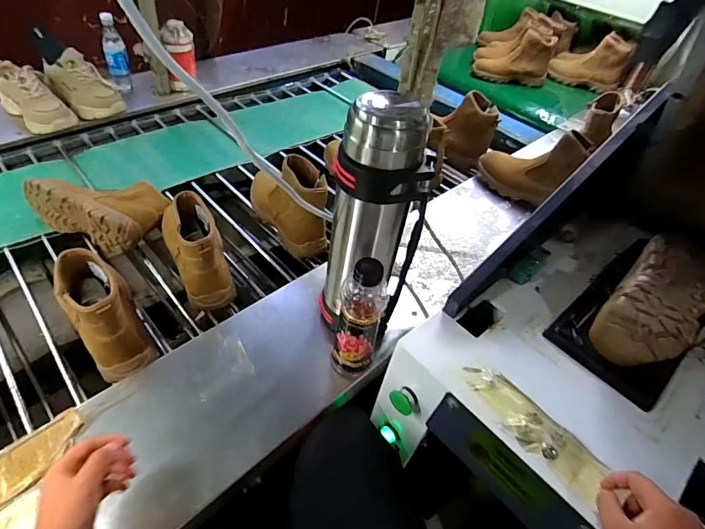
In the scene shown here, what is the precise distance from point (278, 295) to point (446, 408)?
0.388m

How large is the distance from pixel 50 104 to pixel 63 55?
0.543 ft

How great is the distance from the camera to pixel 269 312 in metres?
0.767

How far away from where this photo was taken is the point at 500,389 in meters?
0.546

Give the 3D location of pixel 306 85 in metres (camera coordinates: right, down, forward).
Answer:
(-0.182, -0.689, 1.592)

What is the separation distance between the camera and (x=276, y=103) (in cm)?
141.2

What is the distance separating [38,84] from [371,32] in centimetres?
135.6

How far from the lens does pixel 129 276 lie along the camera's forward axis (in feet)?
3.779

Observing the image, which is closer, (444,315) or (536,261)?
(444,315)

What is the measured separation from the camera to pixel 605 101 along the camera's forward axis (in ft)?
4.009

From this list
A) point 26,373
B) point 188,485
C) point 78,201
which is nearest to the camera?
point 188,485

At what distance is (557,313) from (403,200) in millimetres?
307

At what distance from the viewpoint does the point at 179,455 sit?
1.879 feet

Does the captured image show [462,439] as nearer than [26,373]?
Yes

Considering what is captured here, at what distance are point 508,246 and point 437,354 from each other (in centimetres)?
20.5

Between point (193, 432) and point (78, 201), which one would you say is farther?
point (78, 201)

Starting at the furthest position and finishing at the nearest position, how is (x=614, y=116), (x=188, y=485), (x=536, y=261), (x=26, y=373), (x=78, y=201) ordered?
(x=614, y=116) > (x=26, y=373) > (x=78, y=201) > (x=536, y=261) > (x=188, y=485)

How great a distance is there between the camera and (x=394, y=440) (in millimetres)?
693

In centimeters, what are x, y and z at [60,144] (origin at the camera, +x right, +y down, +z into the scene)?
(-80.1, -32.9, 109.6)

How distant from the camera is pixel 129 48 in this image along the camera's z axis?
4.104 ft

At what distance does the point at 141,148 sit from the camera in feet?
3.648

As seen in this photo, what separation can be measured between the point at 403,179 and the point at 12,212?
35.62 inches

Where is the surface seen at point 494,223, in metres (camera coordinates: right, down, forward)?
(0.354, -0.103, 1.064)
